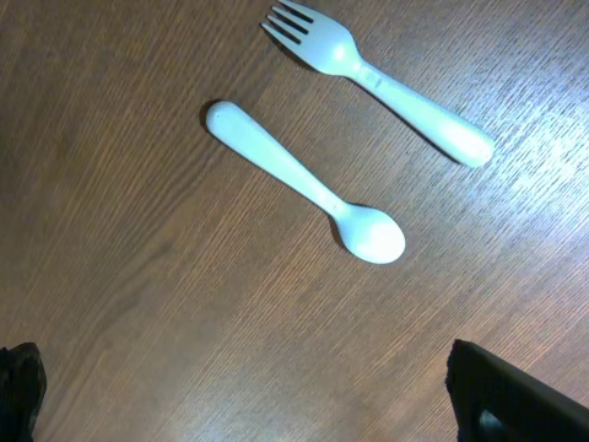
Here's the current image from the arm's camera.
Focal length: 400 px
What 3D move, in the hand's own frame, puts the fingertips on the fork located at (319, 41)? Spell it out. two inches to the right, three inches up and seven inches forward
